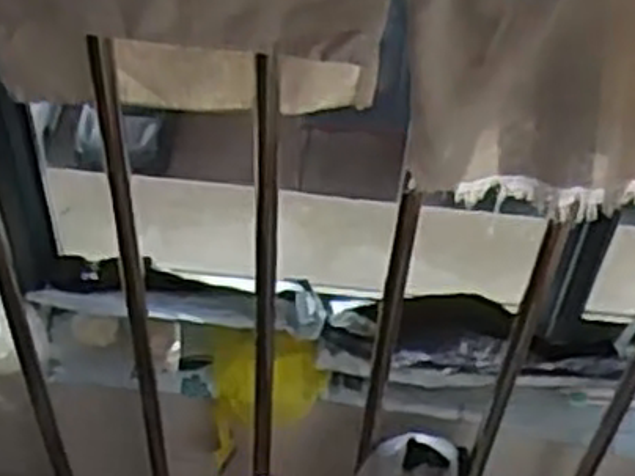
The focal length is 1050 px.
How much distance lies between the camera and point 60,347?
1.26 metres

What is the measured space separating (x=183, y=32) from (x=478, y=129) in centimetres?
23.2

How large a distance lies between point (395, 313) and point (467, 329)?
0.27 metres

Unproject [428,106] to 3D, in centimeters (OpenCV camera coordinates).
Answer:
(8.0, -9.6, 76.2)

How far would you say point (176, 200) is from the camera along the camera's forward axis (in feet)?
4.39

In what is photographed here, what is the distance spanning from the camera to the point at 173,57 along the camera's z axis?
850 mm

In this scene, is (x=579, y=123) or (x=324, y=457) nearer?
(x=579, y=123)

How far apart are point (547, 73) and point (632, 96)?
6.9cm

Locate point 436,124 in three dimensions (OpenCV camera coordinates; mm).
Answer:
(88, -84, 778)

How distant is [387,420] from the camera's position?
47.79 inches

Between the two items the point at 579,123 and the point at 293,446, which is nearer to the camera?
the point at 579,123

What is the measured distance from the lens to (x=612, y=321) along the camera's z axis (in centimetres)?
126.2

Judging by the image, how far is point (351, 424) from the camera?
4.128 feet

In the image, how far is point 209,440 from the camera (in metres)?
1.30

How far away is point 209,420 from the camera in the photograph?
1280mm

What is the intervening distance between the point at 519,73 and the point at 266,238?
11.72 inches

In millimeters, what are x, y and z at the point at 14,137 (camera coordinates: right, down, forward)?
(-318, -106, 1112)

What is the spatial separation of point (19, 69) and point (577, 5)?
429 mm

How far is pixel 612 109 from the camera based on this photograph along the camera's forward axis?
0.78 metres

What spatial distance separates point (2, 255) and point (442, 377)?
512 mm
